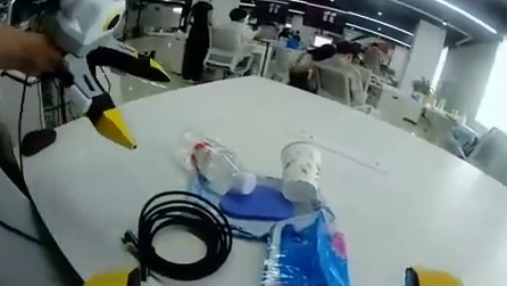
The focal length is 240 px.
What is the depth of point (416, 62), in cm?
433.2
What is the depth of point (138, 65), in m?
0.259
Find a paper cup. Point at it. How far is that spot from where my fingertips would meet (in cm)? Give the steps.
Where the fingertips would meet: pixel (291, 266), depth ≈ 12.8 cm
Paper cup: pixel (299, 156), depth ≈ 37.7 cm
Forward = object depth - fingertip depth = 37.7 - 12.8 = 24.9 cm
Right of the fingertips ≈ 3.2 cm
Down from the fingertips ≈ -7.4 cm
Distance = sqrt(forward^2 + right^2 + down^2) = sqrt(24.9^2 + 3.2^2 + (-7.4)^2) = 26.2 cm
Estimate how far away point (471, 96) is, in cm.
337.0
